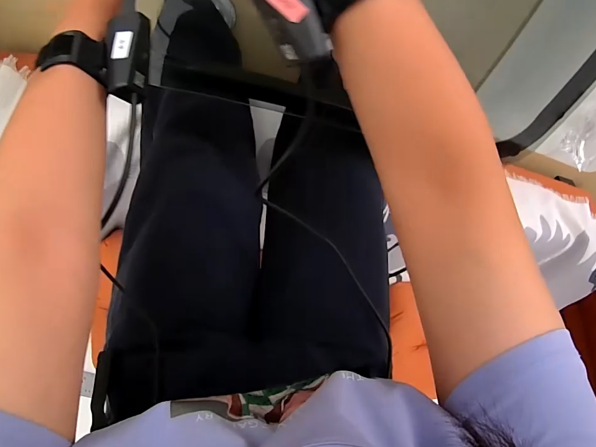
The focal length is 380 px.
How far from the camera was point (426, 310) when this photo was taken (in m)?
0.22

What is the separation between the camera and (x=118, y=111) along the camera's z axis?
0.65 meters

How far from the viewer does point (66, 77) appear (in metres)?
0.21

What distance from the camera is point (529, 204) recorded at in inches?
44.88

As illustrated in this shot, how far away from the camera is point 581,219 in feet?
3.91

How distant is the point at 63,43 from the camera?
0.716ft

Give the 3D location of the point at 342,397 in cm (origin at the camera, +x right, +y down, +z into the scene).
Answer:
(2.5, 9.2, 18.6)

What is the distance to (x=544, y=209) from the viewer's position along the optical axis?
3.758ft

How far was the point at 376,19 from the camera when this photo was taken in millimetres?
197

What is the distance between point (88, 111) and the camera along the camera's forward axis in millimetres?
224
